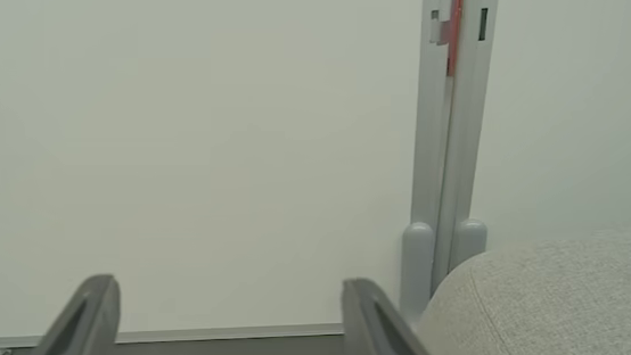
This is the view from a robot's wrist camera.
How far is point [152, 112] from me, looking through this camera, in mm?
692
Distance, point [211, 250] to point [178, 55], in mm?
268
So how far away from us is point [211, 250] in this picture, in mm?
768
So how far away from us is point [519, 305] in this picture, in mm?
424
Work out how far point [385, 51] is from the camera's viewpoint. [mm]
698
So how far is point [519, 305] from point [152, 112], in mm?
475
